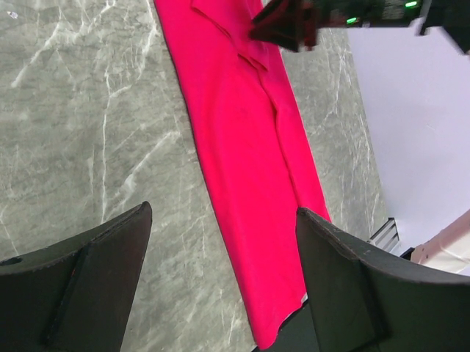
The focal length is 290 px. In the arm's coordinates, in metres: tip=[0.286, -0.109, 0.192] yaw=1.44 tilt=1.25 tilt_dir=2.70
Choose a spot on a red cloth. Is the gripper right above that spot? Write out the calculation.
Red cloth: at (253, 149)
Where the gripper would land: (101, 227)
Offset right in the image ~ 0.211 m
Offset up in the image ~ 0.132 m
Image right, in the arm's axes = (cos(yaw), sin(yaw)) = (cos(1.44), sin(1.44)) = (0.130, 0.991)
Image up, in the arm's axes = (-sin(yaw), cos(yaw)) = (-0.991, 0.130)
Move = offset right * image right + offset up * image up = 0.211 * (0.130, 0.991) + 0.132 * (-0.991, 0.130) = (-0.103, 0.226) m
Target = tip + move = (0.286, -0.109) + (-0.103, 0.226) = (0.183, 0.117) m
Length of the move = sqrt((-0.103)**2 + 0.226**2) = 0.248 m
Lined up (within 0.02 m)? 0.248 >= 0.02, so no
